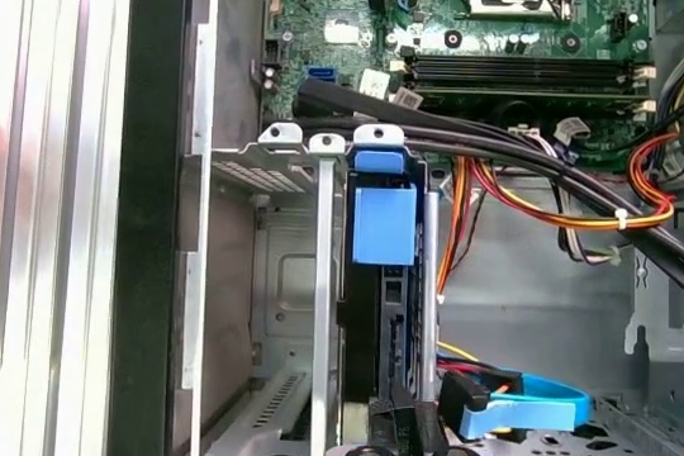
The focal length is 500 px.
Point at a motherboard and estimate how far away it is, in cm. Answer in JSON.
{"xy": [502, 18], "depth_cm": 31.6}
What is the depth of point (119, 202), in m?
0.157
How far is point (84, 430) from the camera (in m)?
0.329
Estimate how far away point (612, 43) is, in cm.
31.6
